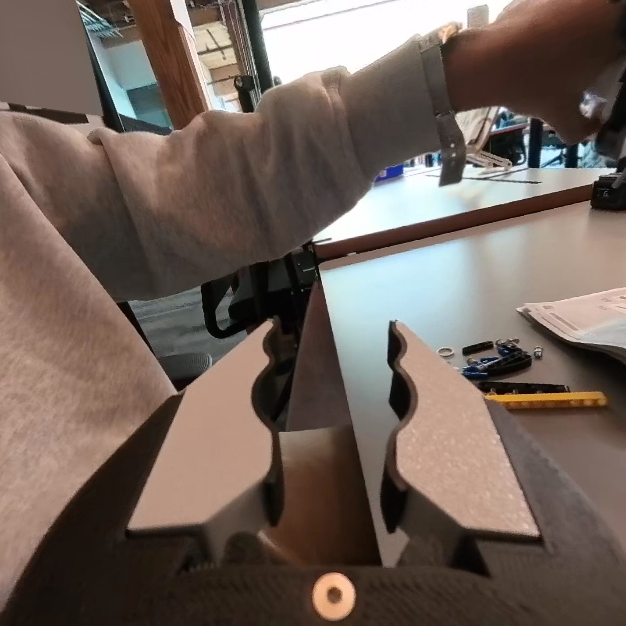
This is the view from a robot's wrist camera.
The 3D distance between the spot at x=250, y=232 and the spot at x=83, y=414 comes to 18.9 centimetres.
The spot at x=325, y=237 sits 84.2 centimetres from the camera.
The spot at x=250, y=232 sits 32.4 centimetres from the camera.
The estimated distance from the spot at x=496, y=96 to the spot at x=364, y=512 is 31.9 centimetres.
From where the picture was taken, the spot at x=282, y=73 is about 532.9 centimetres away.
